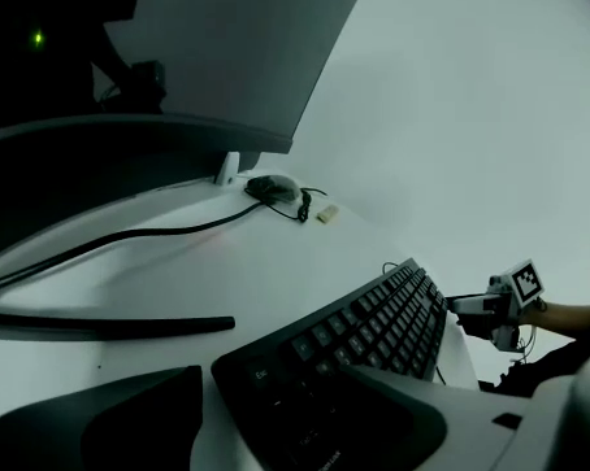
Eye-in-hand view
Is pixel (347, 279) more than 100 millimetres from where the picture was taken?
Yes.
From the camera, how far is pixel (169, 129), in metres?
It's 0.078 metres away.
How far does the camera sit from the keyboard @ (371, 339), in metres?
That's 0.138 metres.
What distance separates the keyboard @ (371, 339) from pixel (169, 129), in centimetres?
Estimated: 18.7 centimetres.
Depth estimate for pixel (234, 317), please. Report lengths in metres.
Somewhere near 0.137 metres.
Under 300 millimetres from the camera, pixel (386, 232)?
No.
